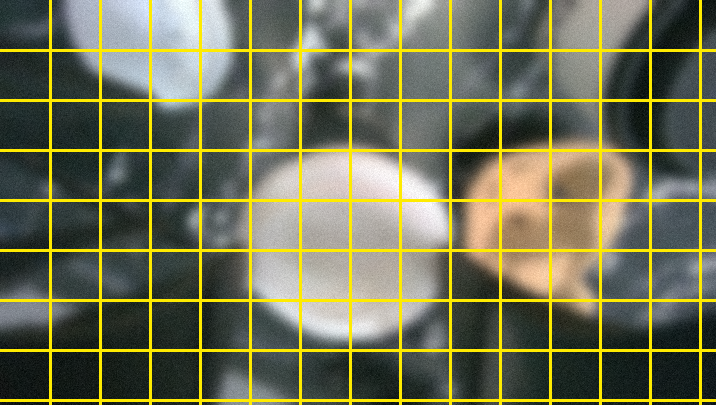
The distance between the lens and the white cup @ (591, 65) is 16 centimetres.
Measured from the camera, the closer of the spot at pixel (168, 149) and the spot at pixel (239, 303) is the spot at pixel (239, 303).
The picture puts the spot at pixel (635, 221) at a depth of 31 centimetres.
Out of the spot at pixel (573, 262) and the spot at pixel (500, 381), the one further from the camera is the spot at pixel (573, 262).
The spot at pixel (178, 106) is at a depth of 24 centimetres.
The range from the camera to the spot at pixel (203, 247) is 32 centimetres.
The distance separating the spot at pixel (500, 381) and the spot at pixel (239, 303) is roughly 9 centimetres.
